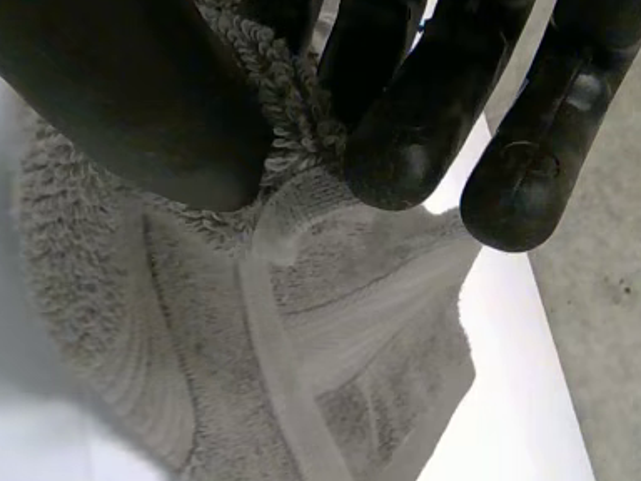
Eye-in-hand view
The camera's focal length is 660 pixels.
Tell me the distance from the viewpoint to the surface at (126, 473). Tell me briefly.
I'd estimate 0.187m.
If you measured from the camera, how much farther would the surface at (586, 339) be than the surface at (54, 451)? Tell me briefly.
0.454m behind.
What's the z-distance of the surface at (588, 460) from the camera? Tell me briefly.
0.608m, roughly.
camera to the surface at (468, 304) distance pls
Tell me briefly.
Roughly 0.484m from the viewpoint.
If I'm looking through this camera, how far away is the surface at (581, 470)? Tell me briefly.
It's roughly 0.582m from the lens.
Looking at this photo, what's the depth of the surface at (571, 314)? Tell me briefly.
Somewhere near 0.634m.
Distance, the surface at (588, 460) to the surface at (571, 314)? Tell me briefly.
Best guess: 0.135m.
